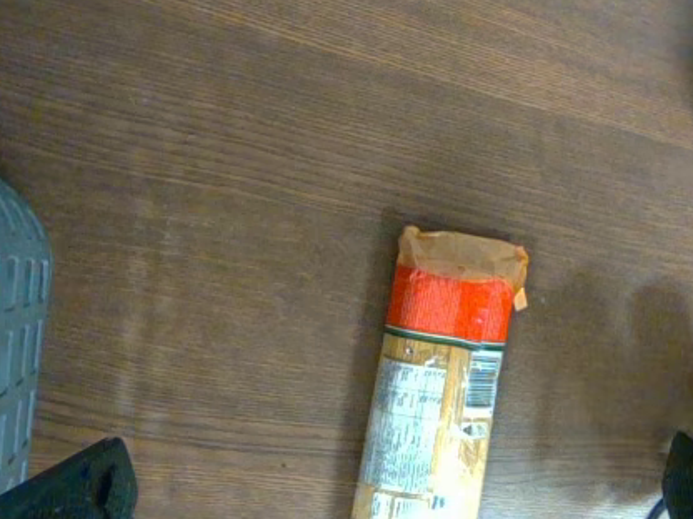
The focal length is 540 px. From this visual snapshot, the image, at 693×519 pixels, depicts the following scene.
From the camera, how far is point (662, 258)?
39.8cm

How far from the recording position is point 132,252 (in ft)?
1.149

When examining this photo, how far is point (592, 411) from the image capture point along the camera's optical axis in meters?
0.389

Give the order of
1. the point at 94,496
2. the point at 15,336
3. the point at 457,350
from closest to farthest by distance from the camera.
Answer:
the point at 94,496, the point at 15,336, the point at 457,350

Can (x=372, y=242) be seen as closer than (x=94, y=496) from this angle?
No

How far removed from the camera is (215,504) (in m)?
0.353

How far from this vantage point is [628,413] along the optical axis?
39.2 centimetres

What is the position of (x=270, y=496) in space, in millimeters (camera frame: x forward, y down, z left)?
(358, 156, 49)

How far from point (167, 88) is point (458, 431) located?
0.937 feet

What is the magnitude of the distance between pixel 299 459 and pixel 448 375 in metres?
0.115

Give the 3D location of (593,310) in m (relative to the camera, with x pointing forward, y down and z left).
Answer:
(0.390, 0.038, -0.187)

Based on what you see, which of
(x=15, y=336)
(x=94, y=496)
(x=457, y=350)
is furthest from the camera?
(x=457, y=350)

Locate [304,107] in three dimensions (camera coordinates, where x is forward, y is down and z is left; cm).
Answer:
(36.6, -10.1, 2.7)

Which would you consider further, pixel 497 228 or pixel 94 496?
pixel 497 228

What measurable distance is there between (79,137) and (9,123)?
0.038 m

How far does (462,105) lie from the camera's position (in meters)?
0.380

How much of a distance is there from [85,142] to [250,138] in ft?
0.320

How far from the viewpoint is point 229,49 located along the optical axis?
36.0 cm

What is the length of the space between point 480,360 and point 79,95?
0.977 ft

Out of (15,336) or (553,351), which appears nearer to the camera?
(15,336)

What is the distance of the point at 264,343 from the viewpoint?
0.359m

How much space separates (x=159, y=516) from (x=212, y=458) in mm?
47

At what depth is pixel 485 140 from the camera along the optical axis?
0.382 metres
